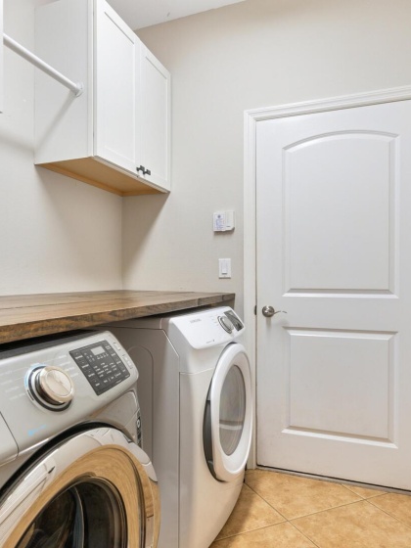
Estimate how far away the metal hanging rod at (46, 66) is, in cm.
157.3
